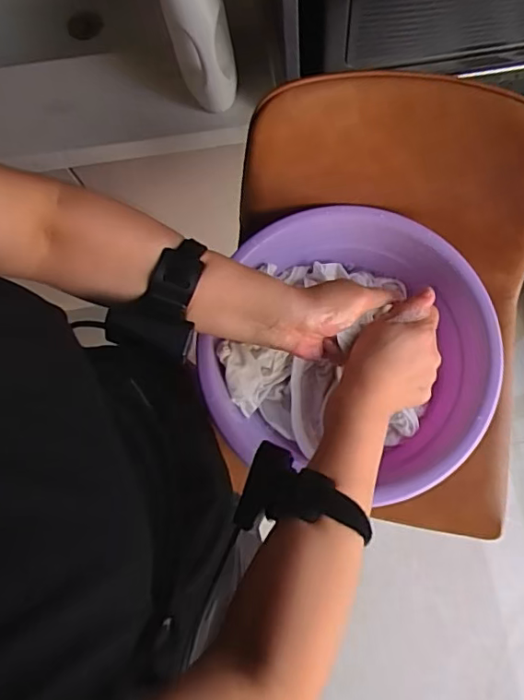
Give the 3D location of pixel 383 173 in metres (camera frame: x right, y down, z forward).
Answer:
(0.132, -0.195, 0.544)

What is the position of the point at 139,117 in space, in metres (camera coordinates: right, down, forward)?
(-0.179, -0.349, 0.754)

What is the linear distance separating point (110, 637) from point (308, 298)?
0.909ft

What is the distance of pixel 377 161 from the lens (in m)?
0.523

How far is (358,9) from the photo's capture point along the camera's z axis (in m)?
0.589

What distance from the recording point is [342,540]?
395 millimetres

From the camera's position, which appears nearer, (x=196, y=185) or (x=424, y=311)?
(x=424, y=311)

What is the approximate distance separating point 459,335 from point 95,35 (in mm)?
862

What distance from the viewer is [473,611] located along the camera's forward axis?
1.326 meters

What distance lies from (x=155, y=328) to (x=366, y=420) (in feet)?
0.611

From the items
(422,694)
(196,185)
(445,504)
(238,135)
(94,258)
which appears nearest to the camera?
(94,258)

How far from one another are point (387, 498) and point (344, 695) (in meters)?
0.950

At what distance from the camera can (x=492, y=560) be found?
53.34 inches

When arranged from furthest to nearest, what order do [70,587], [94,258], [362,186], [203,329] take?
[362,186] > [203,329] > [94,258] > [70,587]

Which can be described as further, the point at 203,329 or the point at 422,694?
the point at 422,694

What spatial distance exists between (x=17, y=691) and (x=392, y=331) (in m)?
0.352

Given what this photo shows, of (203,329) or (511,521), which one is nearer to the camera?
(203,329)

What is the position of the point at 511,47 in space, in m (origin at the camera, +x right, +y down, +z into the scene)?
(0.347, -0.423, 0.662)

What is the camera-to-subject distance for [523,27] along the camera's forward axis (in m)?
0.620

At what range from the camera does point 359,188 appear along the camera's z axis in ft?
1.890

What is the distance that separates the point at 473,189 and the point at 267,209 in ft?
0.758

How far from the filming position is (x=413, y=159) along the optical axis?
510 millimetres

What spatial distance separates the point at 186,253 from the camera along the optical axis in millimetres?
442
